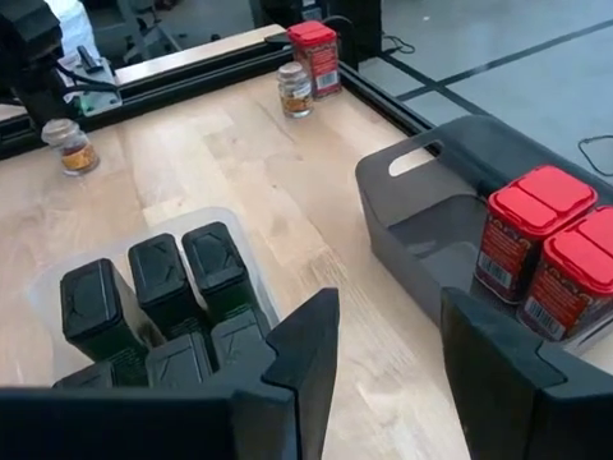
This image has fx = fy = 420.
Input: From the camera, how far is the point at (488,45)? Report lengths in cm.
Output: 258.4cm
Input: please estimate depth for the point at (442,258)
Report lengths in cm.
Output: 34.8cm
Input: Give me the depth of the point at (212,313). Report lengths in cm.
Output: 26.8cm
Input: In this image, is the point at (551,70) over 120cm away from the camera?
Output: yes
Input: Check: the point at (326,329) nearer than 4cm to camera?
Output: no
